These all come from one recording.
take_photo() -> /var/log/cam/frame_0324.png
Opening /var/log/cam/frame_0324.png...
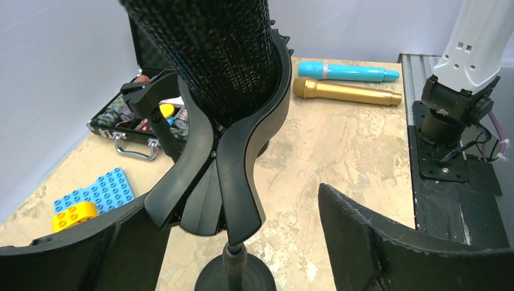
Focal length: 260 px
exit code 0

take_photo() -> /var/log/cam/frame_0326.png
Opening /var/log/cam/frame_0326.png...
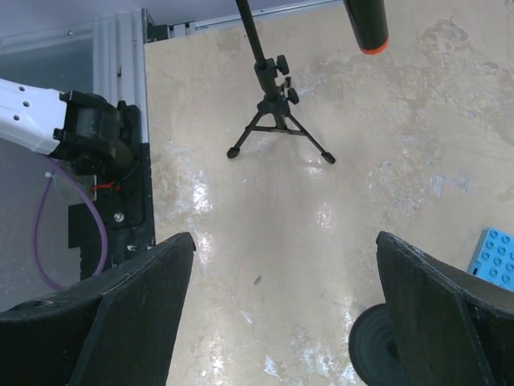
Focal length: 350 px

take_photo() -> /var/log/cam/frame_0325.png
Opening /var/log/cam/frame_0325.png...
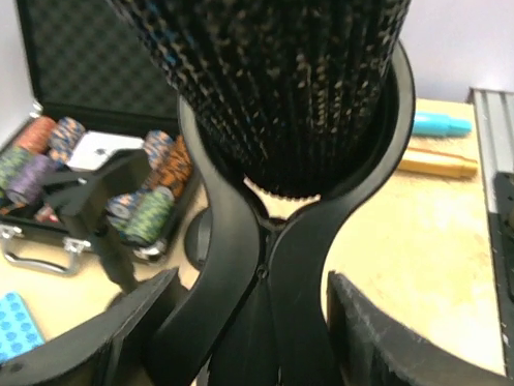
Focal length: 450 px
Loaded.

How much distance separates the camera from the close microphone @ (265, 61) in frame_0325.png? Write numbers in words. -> Seven centimetres
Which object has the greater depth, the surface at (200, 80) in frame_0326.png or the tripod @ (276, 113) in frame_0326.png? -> The surface at (200, 80) in frame_0326.png
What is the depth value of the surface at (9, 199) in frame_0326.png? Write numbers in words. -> Fifty-seven centimetres
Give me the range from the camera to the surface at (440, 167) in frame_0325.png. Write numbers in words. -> Fifty-eight centimetres
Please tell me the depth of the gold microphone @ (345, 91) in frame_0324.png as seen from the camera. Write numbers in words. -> Fifty-eight centimetres
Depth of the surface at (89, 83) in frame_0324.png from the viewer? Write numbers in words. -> Sixty-three centimetres
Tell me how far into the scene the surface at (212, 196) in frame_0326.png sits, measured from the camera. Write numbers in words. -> Fifty-three centimetres
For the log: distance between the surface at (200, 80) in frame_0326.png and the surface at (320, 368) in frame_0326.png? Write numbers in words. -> Forty-seven centimetres
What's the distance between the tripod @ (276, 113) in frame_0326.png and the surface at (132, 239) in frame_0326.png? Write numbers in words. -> Twenty-eight centimetres
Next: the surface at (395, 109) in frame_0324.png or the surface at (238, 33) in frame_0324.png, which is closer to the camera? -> The surface at (238, 33) in frame_0324.png
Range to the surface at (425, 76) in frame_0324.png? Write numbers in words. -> Sixty-one centimetres
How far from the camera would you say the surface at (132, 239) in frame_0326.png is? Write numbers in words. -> Fifty-three centimetres
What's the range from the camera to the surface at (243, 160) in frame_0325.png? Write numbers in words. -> Ten centimetres
